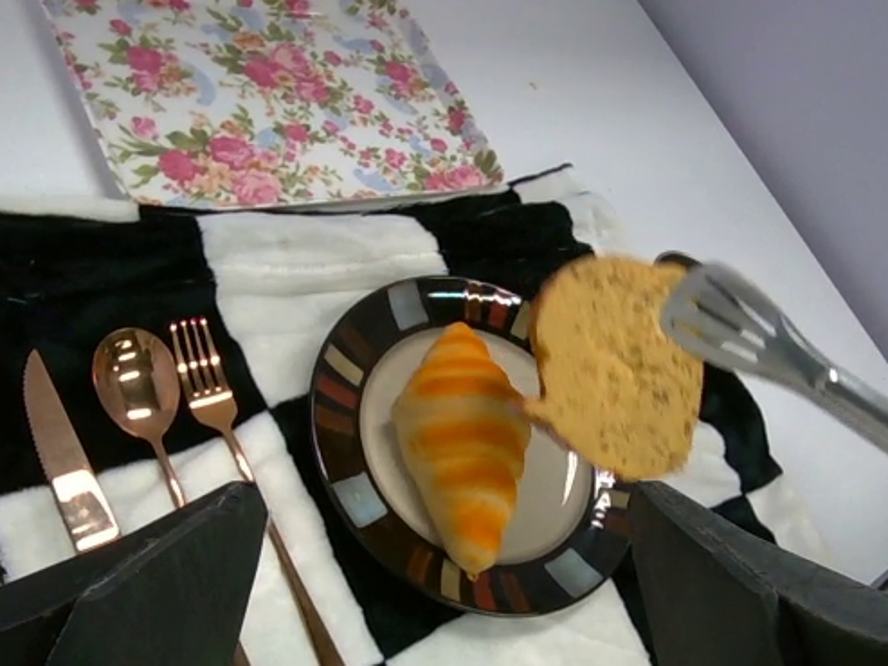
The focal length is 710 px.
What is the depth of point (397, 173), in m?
0.53
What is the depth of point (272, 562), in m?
0.35
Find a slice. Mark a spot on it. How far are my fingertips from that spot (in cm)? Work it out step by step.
Where the fingertips would meet: pixel (442, 495), depth ≈ 14.9 cm
Slice: pixel (618, 400), depth ≈ 33.6 cm
Ahead = object depth − fingertip depth = 33.6 − 14.9 = 18.7 cm
Right of the fingertips ≈ 7.7 cm
Down from the fingertips ≈ -2.5 cm
Straight-line distance = √(ahead² + right² + down²) = √(18.7² + 7.7² + (-2.5)²) = 20.4 cm
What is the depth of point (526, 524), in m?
0.42
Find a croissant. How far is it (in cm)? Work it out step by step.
Pixel: (462, 434)
Opposite edges: (427, 354), (507, 526)
Size in pixels = √((507 − 427)² + (526 − 354)²) = 190 px
Physical size ≈ 10.9 cm
Distance from the camera = focal length × physical size / size in pixels = 710 × 10.9 / 190 = 40.7 cm
